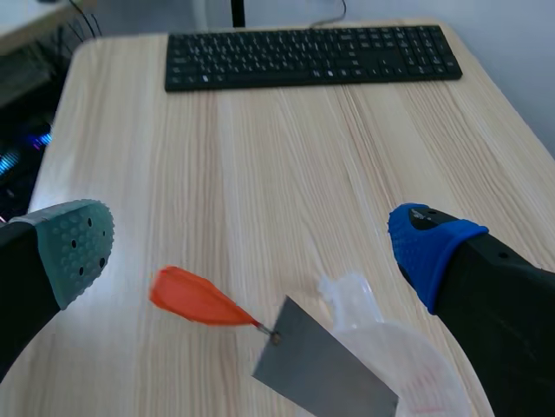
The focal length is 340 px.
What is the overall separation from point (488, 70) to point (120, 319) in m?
0.653

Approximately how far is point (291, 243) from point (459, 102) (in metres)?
0.314

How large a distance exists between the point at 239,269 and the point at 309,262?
2.58 inches

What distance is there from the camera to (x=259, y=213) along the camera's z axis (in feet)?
1.156

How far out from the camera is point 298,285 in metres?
0.311

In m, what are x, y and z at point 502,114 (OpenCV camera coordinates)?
(0.291, -0.122, 0.444)

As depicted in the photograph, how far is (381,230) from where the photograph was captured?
0.344 meters

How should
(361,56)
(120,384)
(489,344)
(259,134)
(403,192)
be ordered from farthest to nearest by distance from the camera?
(361,56) > (259,134) > (403,192) > (120,384) > (489,344)

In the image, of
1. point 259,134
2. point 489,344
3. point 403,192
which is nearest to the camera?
point 489,344

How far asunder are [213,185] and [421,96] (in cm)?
30.6

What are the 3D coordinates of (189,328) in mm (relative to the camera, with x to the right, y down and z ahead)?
(-79, 104, 287)

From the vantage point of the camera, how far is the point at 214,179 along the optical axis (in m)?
0.375

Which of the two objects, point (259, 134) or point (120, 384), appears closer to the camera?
point (120, 384)

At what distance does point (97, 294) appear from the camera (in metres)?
0.302

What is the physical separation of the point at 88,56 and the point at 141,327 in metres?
0.418

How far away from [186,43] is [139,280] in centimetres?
34.8

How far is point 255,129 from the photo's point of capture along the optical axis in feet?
1.375

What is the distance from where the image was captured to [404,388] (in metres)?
0.236

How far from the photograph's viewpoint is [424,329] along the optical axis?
0.291 meters

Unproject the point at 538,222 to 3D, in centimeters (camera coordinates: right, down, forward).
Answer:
(26.9, 1.7, 35.3)

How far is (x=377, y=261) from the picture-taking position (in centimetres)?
32.6

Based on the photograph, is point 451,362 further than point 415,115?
No

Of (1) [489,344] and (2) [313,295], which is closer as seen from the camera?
(1) [489,344]
